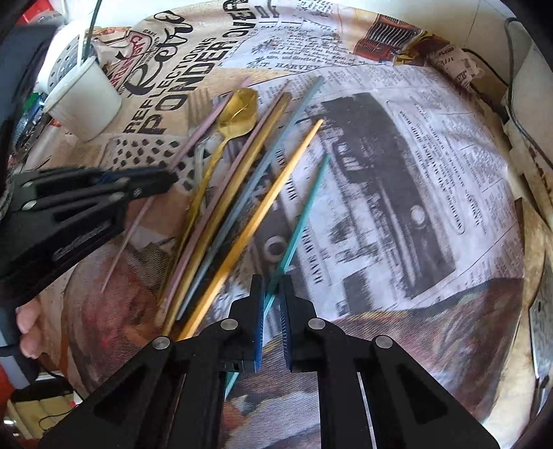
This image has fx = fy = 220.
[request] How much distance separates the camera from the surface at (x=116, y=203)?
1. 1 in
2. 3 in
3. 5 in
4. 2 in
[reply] 2
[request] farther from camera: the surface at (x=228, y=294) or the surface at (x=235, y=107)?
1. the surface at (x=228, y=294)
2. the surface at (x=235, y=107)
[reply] 2
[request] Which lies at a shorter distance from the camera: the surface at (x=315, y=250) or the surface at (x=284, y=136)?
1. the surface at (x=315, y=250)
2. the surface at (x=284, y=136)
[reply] 1
